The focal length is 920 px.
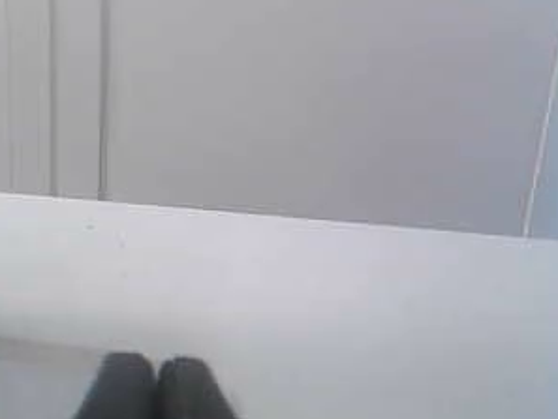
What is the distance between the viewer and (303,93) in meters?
1.00

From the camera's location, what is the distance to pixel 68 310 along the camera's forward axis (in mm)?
586

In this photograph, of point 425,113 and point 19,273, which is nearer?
point 19,273

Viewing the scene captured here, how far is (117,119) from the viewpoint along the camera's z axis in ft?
3.31

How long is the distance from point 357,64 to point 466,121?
0.432 feet

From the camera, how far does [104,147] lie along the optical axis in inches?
40.41

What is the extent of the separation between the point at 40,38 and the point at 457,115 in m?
0.45

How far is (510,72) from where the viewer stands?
997mm

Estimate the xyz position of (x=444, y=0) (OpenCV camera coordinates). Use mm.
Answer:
(165, -212, 965)

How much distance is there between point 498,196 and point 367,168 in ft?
0.48

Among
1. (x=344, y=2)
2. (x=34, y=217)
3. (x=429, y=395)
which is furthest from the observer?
(x=344, y=2)

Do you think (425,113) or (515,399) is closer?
(515,399)

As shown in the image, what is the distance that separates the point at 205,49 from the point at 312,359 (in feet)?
1.67

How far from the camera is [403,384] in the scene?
53.5cm

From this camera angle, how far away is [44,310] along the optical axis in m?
0.58

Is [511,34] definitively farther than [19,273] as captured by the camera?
Yes

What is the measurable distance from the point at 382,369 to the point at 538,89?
0.55 meters

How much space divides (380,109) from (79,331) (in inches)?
20.95

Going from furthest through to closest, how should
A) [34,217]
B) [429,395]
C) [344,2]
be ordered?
[344,2] → [34,217] → [429,395]

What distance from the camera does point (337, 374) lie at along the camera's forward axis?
0.54 metres

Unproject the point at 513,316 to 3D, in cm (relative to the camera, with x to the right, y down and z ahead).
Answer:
(14.8, 6.8, 62.5)

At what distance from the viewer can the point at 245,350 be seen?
21.93 inches

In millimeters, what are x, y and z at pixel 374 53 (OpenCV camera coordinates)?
(99, -163, 985)
